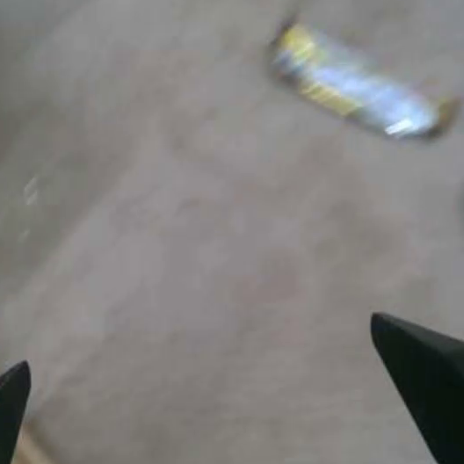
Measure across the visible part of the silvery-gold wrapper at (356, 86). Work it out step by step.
True size: about 20.8 cm
Edges: (272, 44), (443, 131)
Apparent size = sqrt((443 - 272)^2 + (131 - 44)^2) = 192 px
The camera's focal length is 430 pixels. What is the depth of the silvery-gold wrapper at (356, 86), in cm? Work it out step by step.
Distance = focal length * true size / apparent size = 430 * 20.8 / 192 = 46.6 cm
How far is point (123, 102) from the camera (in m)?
0.50
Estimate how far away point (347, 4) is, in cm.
56.4
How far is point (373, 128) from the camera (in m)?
0.47
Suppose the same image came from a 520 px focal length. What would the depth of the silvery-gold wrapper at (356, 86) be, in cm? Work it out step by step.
Distance = focal length * true size / apparent size = 520 * 20.8 / 192 = 56.3 cm
